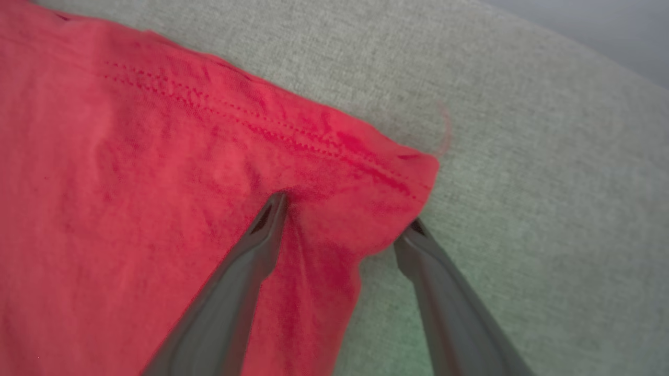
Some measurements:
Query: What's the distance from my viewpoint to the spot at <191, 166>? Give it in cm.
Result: That's 11.4 centimetres.
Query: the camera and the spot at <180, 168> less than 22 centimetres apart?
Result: Yes.
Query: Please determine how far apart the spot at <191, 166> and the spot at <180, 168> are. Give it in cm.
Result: They're about 0.6 centimetres apart.
